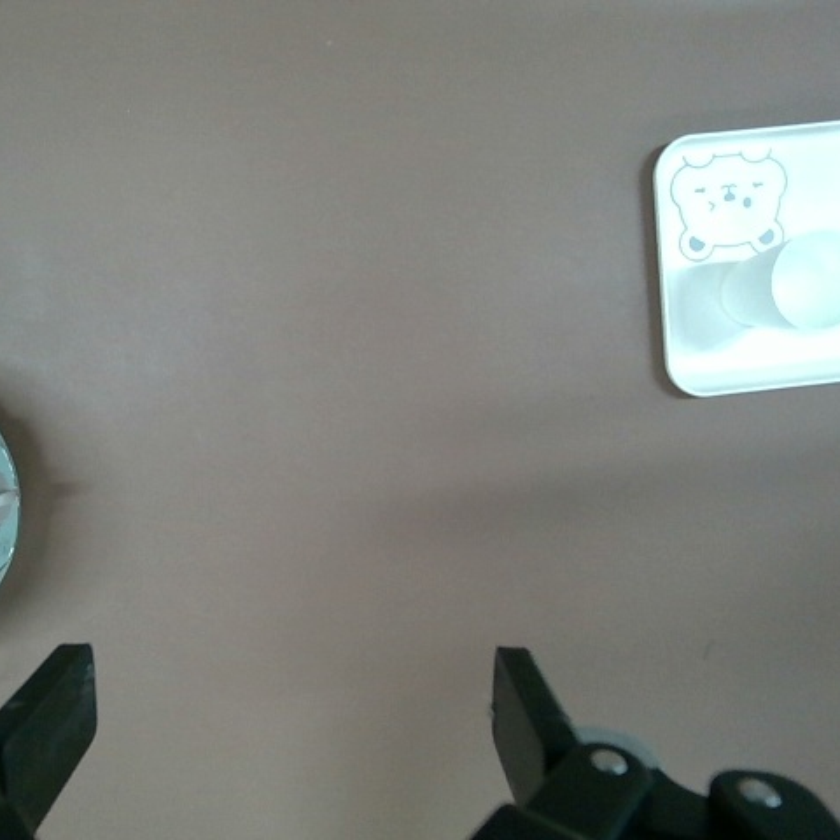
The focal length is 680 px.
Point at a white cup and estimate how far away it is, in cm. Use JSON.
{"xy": [811, 284], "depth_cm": 50.3}
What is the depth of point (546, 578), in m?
0.604
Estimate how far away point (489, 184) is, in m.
0.575
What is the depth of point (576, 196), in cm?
57.9
